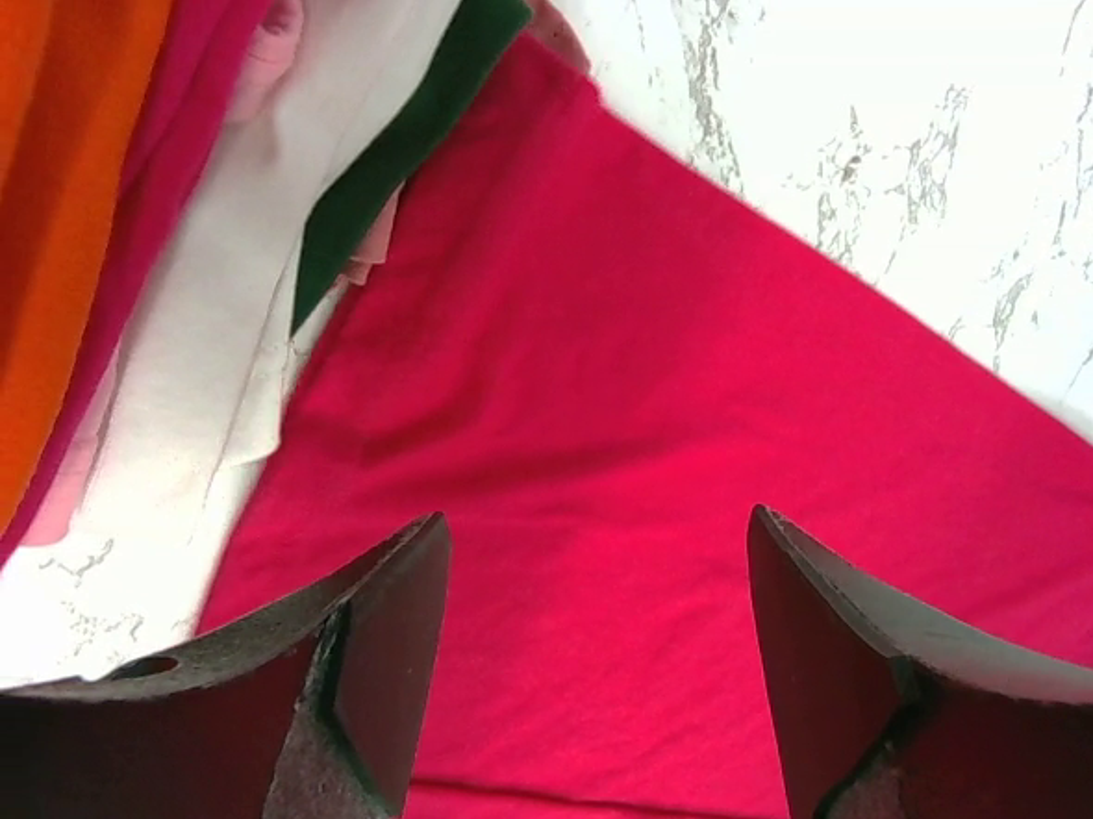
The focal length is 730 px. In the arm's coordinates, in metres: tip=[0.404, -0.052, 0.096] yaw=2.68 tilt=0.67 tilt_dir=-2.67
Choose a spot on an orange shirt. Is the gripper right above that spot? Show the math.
Orange shirt: pixel (104, 37)
Spot straight below the gripper: (481, 417)
Offset right in the image ≈ -0.067 m
Offset up in the image ≈ 0.084 m
Image right, in the arm's axes = (cos(yaw), sin(yaw)) = (cos(2.68), sin(2.68)) = (-0.895, 0.445)
Image up, in the arm's axes = (-sin(yaw), cos(yaw)) = (-0.445, -0.895)
Move = offset right × image right + offset up × image up = -0.067 × (-0.895, 0.445) + 0.084 × (-0.445, -0.895) = (0.023, -0.105) m
New position = tip + move = (0.404, -0.052) + (0.023, -0.105) = (0.427, -0.157) m
Distance to move = √(0.023² + (-0.105)²) = 0.107 m
Lined up (within 0.02 m)? 0.107 ≥ 0.02, so no
